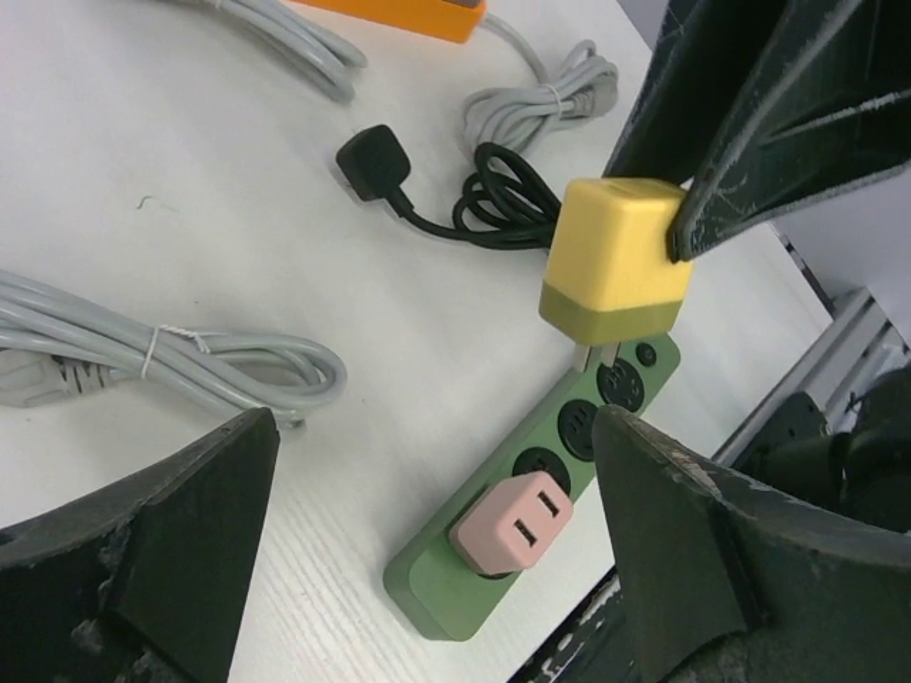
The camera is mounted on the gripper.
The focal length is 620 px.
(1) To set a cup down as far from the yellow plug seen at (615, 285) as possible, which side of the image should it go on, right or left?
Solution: left
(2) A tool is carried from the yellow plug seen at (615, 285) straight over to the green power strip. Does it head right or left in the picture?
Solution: left
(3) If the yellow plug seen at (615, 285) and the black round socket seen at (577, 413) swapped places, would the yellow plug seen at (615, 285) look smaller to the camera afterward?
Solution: yes
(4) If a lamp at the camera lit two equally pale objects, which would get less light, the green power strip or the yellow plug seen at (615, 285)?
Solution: the green power strip
